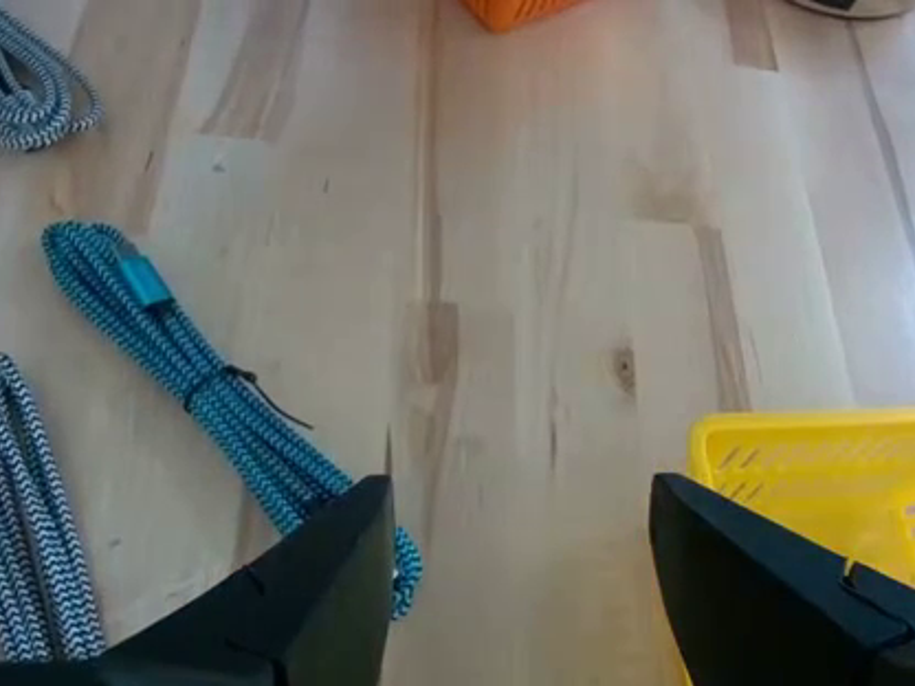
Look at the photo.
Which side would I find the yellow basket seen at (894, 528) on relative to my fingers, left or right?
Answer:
Right.
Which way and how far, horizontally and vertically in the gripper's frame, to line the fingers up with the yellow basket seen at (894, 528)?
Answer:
Right: 13.3 centimetres and down: 7.1 centimetres.
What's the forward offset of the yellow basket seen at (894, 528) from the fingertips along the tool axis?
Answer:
11.5 centimetres.
